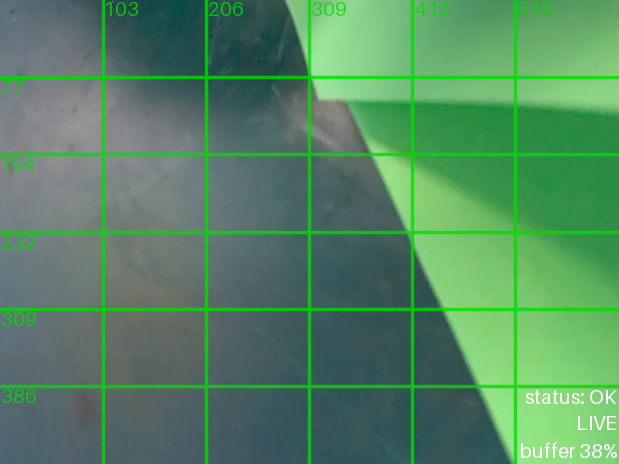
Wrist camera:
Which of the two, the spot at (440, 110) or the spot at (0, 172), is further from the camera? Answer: The spot at (0, 172)
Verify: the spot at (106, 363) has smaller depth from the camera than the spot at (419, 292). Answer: No
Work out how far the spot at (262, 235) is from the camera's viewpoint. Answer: About 8.5 centimetres
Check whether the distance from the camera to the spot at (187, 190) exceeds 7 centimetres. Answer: Yes
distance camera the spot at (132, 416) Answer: About 9.2 centimetres
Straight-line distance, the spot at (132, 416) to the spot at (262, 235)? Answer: About 3.6 centimetres
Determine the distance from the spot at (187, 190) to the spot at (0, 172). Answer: About 5.2 centimetres
